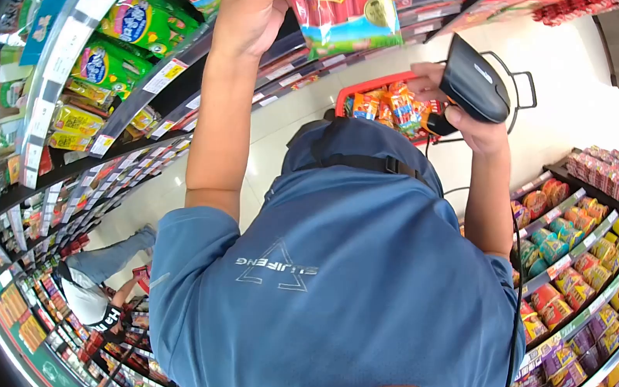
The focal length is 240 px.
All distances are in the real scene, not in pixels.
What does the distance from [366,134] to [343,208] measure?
0.578 feet

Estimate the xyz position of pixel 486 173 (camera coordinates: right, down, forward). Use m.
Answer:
(0.242, -0.024, 0.261)

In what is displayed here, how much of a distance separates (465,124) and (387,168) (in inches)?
5.16

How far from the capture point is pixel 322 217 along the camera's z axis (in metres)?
0.243

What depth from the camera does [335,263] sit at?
0.204 meters

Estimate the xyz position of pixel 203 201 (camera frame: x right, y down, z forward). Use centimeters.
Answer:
(-14.8, 1.3, 30.8)

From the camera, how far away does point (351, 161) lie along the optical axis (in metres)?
0.335

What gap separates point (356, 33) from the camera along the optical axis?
18.3 centimetres

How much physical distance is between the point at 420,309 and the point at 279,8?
1.060 ft

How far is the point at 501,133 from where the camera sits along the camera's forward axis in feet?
0.650

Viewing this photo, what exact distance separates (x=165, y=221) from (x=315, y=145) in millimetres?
257

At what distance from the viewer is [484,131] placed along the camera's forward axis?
0.197 m

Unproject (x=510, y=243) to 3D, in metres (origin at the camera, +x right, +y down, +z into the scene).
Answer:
(0.332, 0.091, 0.287)

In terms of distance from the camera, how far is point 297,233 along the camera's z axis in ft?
0.732

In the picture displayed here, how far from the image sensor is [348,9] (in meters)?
0.168

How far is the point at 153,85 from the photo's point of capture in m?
0.346

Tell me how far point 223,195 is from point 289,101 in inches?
38.65
